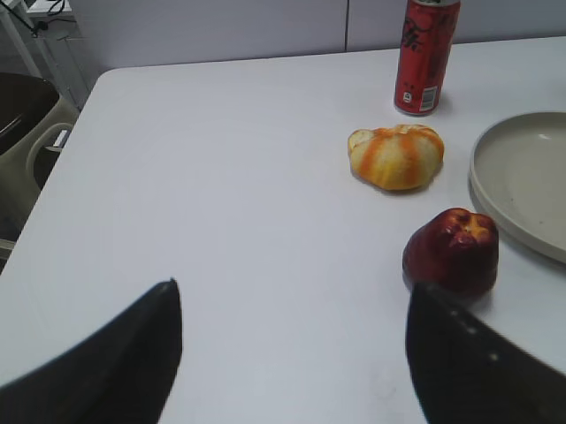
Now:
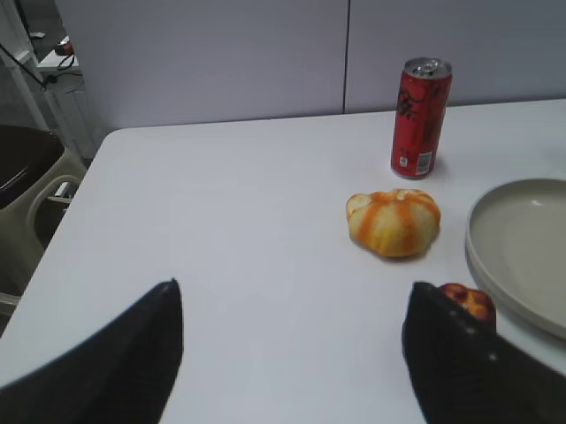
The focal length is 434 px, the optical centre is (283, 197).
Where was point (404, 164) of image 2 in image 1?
[408, 100]
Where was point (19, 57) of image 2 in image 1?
[7, 2]
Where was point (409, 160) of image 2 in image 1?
[413, 95]
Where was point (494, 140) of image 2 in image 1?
[501, 76]
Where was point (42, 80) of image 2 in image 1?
[32, 26]
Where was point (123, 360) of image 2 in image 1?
on the gripper
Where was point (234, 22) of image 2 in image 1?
out of view
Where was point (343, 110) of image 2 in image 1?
[345, 49]
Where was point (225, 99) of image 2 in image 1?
[222, 36]
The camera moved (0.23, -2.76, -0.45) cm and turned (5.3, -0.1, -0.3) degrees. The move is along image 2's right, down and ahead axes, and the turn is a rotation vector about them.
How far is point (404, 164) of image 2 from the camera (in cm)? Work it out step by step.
Same point in image 1: (408, 100)
Lens distortion: small
With the camera's turn undone = (408, 100) rotated by (-5.3, 0.1, 0.3) degrees = (407, 142)
Parallax in y = 142 - 164 = -22 px
Pixels from centre = 142 - 197 = -55 px
Depth = (focal length * move down - pixels from centre * move ahead) / parallax = (434 * (-2.76) - (-55) * (-0.45)) / (-22) = (-1197.84 - 24.75) / (-22) = -1222.59 / (-22) = 55.6 cm
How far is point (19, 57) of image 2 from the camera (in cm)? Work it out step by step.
Same point in image 1: (7, 2)
Lens distortion: small
With the camera's turn undone = (7, 2) rotated by (-5.3, 0.1, 0.3) degrees = (19, 47)
Parallax in y = 47 - 57 = -10 px
Pixels from centre = 47 - 197 = -150 px
Depth = (focal length * move down - pixels from centre * move ahead) / parallax = (434 * (-2.76) - (-150) * (-0.45)) / (-10) = (-1197.84 - 67.5) / (-10) = -1265.34 / (-10) = 126.5 cm
